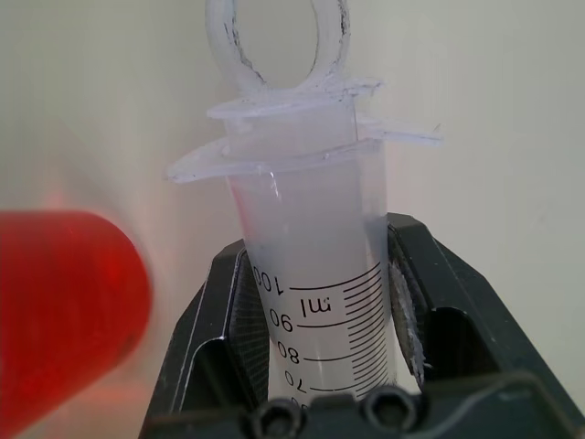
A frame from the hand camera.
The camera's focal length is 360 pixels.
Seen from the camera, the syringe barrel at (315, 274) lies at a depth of 0.07 metres.
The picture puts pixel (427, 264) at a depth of 0.07 metres.
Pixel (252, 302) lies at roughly 0.08 metres from the camera.
